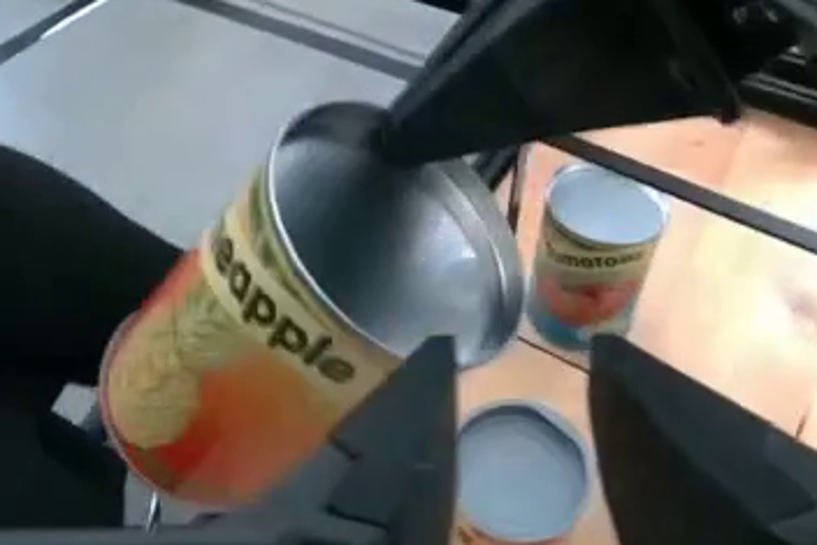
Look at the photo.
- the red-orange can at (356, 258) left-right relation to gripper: left
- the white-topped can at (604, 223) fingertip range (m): 0.290
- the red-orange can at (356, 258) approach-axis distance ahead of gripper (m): 0.070
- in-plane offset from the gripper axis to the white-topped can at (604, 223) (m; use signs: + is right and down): (0.063, 0.071)
